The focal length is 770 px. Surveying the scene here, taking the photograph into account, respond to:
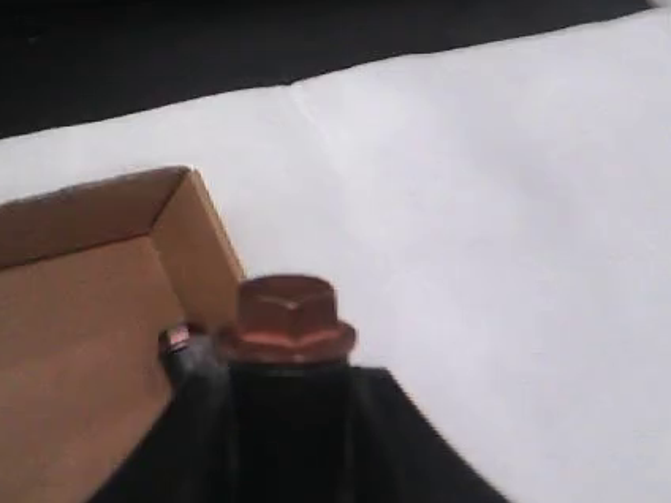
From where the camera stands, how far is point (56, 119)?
0.35 meters

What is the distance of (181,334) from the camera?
0.31 meters

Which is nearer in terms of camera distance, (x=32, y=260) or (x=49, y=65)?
(x=32, y=260)

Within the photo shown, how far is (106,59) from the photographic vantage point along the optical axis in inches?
15.11

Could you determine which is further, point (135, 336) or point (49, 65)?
point (49, 65)

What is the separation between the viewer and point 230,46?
427 millimetres

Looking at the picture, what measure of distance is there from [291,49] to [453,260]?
0.15m

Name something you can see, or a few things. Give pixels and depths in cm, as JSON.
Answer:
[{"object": "copper bolt", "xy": [282, 320], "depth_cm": 10.7}, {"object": "black sleeve", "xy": [287, 468], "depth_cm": 10.7}]

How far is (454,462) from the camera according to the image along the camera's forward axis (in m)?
0.09

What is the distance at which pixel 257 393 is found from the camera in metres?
0.10

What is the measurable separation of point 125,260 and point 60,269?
0.03 meters

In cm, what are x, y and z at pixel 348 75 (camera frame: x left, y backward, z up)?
(-0.8, -45.6, 10.5)

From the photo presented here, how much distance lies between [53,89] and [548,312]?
11.06 inches

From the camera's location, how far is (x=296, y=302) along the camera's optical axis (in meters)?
0.11

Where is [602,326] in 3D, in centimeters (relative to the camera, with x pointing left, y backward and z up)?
(-14.4, -44.3, -4.0)

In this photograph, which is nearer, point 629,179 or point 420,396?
point 420,396

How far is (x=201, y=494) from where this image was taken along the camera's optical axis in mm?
85

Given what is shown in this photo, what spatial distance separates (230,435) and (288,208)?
282 mm
